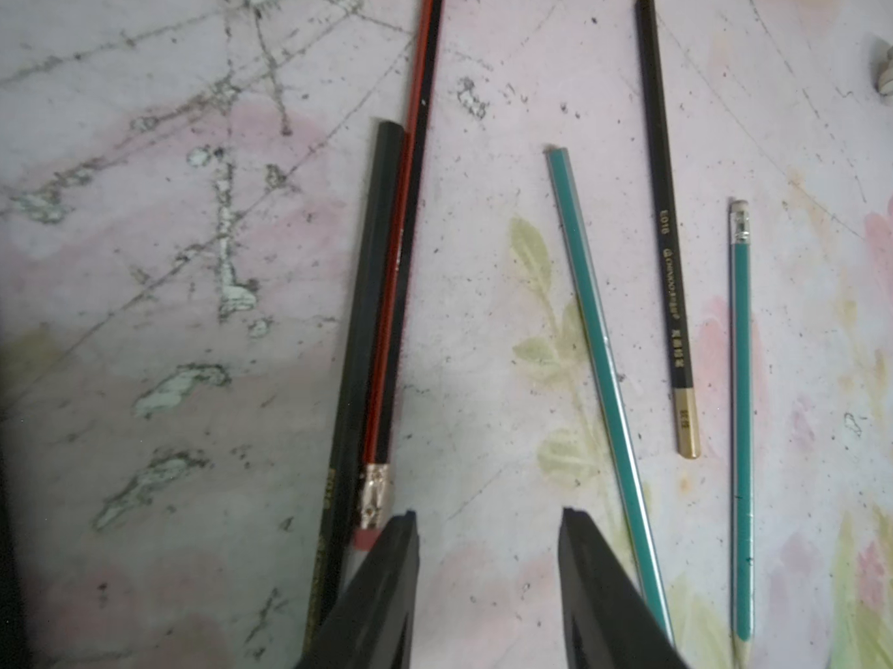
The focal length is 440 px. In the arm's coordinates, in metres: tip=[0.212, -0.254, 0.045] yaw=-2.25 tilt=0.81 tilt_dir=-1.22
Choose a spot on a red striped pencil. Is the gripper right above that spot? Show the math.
Red striped pencil: at (407, 250)
Spot straight below the gripper: (434, 504)
Offset right in the picture ≈ -0.012 m
Offset up in the picture ≈ 0.066 m
Picture right, in the arm's axes = (cos(yaw), sin(yaw)) = (cos(-2.25), sin(-2.25)) = (-0.628, -0.778)
Picture up, in the arm's axes = (-sin(yaw), cos(yaw)) = (0.778, -0.628)
Move = offset right * picture right + offset up * picture up = -0.012 * (-0.628, -0.778) + 0.066 * (0.778, -0.628) = (0.059, -0.032) m
Target = tip + move = (0.212, -0.254) + (0.059, -0.032) = (0.271, -0.286) m
Distance to move = sqrt(0.059^2 + (-0.032)^2) = 0.067 m
Lined up (within 0.02 m)? 0.067 >= 0.02, so no
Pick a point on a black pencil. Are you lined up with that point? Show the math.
Black pencil: at (362, 316)
Spot straight below the gripper: (434, 504)
Offset right in the picture ≈ -0.024 m
Offset up in the picture ≈ 0.047 m
Picture right, in the arm's axes = (cos(yaw), sin(yaw)) = (cos(-2.25), sin(-2.25)) = (-0.628, -0.778)
Picture up, in the arm's axes = (-sin(yaw), cos(yaw)) = (0.778, -0.628)
Move = offset right * picture right + offset up * picture up = -0.024 * (-0.628, -0.778) + 0.047 * (0.778, -0.628) = (0.052, -0.011) m
Target = tip + move = (0.212, -0.254) + (0.052, -0.011) = (0.264, -0.265) m
Distance to move = sqrt(0.052^2 + (-0.011)^2) = 0.053 m
Lined up (within 0.02 m)? 0.053 >= 0.02, so no
